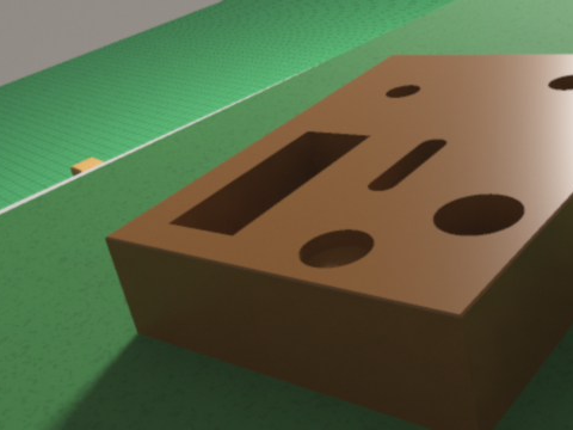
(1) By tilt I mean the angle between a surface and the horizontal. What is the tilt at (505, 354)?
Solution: approx. 90°
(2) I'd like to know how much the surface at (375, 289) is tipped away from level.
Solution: approx. 1°
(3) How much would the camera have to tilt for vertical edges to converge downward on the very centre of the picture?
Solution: approx. 65°
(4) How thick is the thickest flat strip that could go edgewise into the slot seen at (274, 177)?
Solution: approx. 25 mm
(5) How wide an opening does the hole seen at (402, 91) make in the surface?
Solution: approx. 12 mm
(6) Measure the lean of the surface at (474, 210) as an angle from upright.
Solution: approx. 0°
